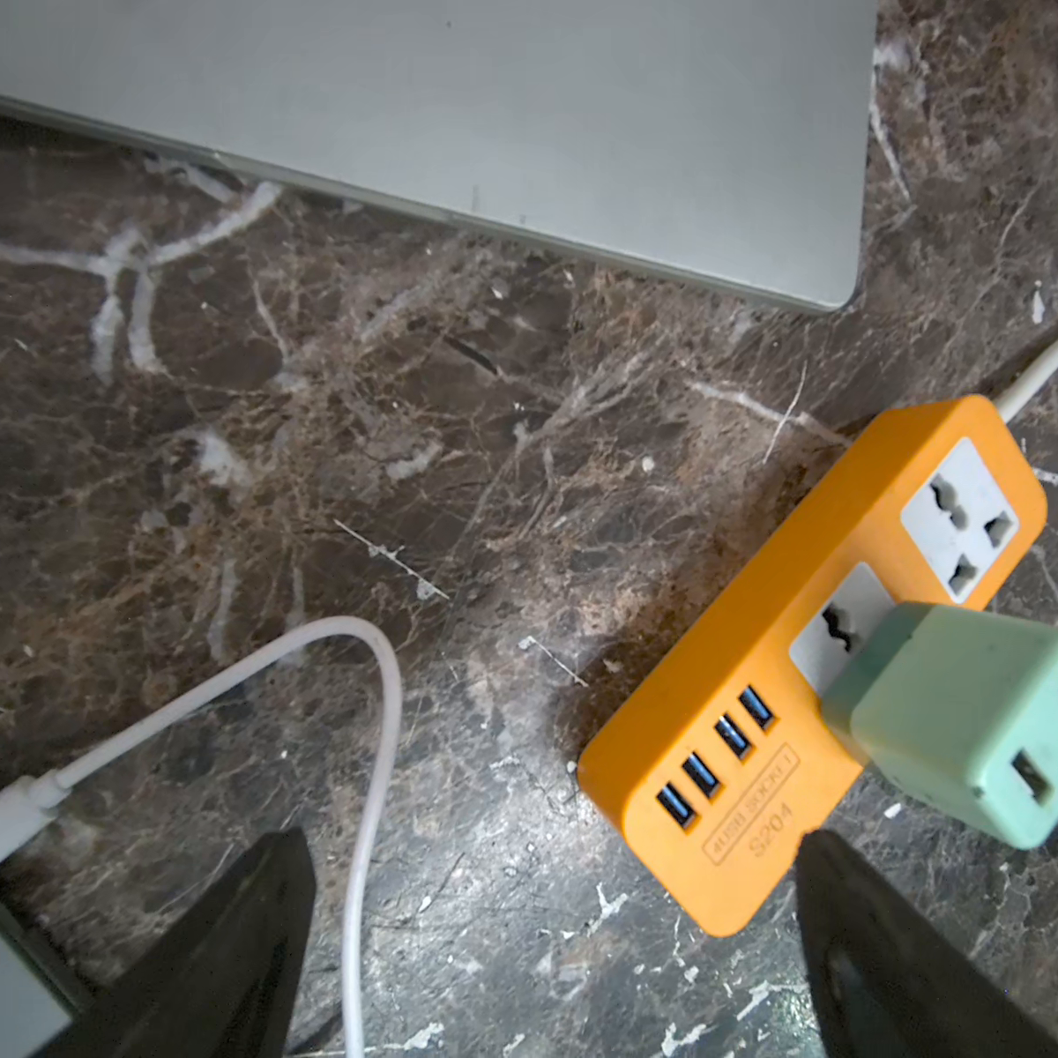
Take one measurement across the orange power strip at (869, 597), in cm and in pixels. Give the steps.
Actual span ~ 15.7 cm
Endpoints: (643, 862), (1010, 434)
Span in the image = sqrt((1010 - 643)**2 + (862 - 434)**2) = 564 px
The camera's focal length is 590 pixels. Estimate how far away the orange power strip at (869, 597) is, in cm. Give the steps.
Distance = focal length * actual span / span in the image = 590 * 15.7 / 564 = 16.4 cm
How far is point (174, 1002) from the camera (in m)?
0.063
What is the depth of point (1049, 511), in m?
0.225
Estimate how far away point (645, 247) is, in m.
0.164
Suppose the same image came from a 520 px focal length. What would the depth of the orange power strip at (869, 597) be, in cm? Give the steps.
Distance = focal length * actual span / span in the image = 520 * 15.7 / 564 = 14.5 cm
